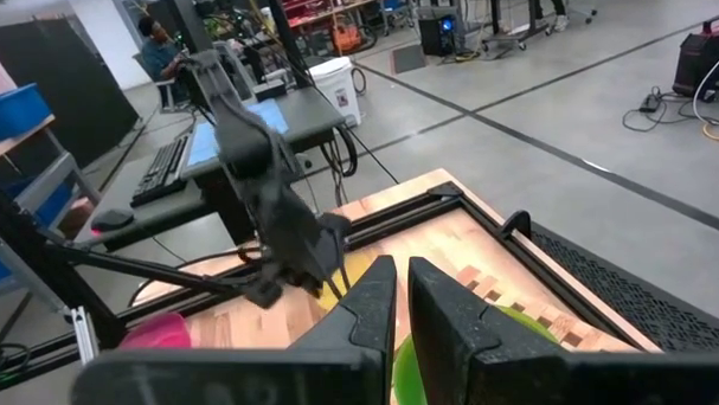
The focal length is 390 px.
Identify whichever of the spot at (630,70) and the pink bowl at (156,335) lies farther from the camera. It would be the spot at (630,70).
Estimate the distance between the camera and the green bowl at (411,385). Close to 27 centimetres.
How far is the spot at (200,297) from where the picture was taken? Close to 78 centimetres.
Of the two, the spot at (408,68) and the spot at (566,96), which is closest to the camera? The spot at (566,96) sits closer.
Camera-to-spot at (432,206) range? Its depth is about 83 centimetres.
Who is nearer to the camera, the spot at (136,237) or the spot at (642,174)? The closer one is the spot at (136,237).
How far is the pink bowl at (156,335) away from the green bowl at (411,385)? Estimated: 63 centimetres.
